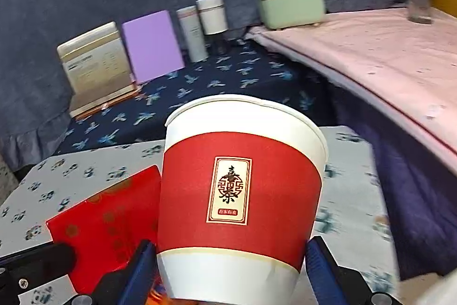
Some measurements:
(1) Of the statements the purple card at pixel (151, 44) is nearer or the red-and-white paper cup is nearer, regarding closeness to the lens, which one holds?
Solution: the red-and-white paper cup is nearer
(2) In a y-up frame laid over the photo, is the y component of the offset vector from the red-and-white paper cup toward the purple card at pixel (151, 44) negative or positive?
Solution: positive
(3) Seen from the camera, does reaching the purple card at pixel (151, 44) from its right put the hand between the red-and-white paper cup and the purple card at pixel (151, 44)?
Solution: yes
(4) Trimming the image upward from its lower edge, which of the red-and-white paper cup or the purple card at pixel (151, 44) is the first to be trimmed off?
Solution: the red-and-white paper cup
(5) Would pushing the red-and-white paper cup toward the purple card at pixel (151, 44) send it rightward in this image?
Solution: no
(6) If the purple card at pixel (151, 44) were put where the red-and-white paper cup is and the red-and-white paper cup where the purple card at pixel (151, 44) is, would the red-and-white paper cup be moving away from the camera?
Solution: yes
